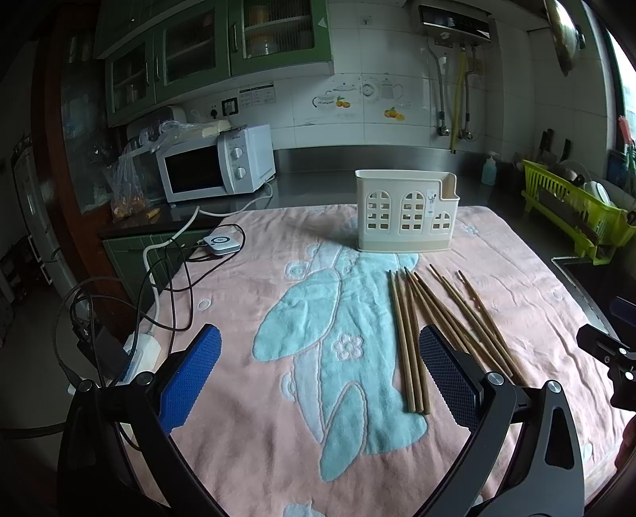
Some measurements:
which is deeper point (184, 145) or point (458, 126)
point (458, 126)
in the picture how much farther away point (315, 152) is than point (386, 249)
649 mm
Guess how far point (298, 416) is from the lens.
210 mm
